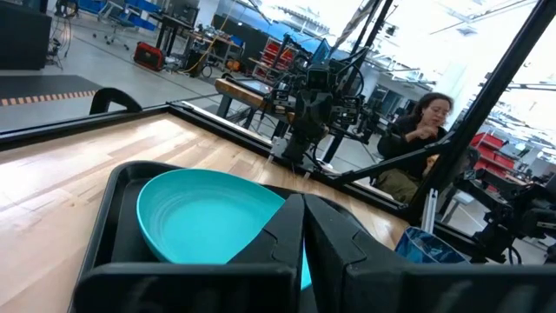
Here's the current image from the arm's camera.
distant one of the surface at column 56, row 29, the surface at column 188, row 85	The surface at column 188, row 85.
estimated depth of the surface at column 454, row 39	4.39 meters.
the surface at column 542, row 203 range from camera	0.63 meters.
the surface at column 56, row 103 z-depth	2.37 meters.
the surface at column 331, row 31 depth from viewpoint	4.78 meters.
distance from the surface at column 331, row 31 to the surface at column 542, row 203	4.73 meters.
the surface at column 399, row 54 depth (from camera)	4.67 meters.
